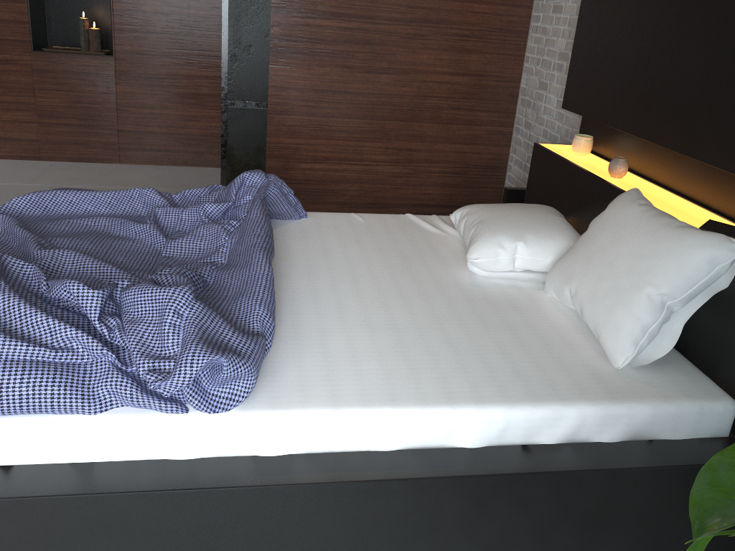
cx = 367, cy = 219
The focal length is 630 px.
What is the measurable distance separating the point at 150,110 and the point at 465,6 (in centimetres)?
248

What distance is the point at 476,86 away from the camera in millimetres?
3815

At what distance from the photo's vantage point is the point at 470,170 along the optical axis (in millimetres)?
3991

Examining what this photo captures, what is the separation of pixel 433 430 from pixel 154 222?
123cm

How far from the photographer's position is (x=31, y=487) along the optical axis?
1298 mm

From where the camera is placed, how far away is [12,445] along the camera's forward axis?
1338 millimetres

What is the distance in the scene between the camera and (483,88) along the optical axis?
12.5ft

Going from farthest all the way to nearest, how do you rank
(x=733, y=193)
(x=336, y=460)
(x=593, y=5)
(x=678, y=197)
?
(x=593, y=5)
(x=678, y=197)
(x=733, y=193)
(x=336, y=460)

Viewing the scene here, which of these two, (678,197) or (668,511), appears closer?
(668,511)

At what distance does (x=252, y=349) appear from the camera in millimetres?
1454

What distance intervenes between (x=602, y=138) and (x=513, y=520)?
1818mm

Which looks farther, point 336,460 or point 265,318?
point 265,318

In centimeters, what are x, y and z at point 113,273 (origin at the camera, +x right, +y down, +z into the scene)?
(-71, 15, 178)

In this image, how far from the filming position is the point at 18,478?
132 cm

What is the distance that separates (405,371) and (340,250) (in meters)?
0.82

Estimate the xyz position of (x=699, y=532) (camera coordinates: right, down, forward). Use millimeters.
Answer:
(469, 443, 896)

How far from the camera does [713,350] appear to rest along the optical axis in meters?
1.79

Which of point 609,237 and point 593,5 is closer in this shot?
point 609,237

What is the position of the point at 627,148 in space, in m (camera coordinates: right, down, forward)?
(1.07, -0.29, 2.61)

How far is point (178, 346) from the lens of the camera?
1392 millimetres

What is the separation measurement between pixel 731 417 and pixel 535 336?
0.53 meters

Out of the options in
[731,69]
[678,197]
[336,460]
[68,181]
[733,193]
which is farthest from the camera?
[68,181]

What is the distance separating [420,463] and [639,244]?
2.91ft
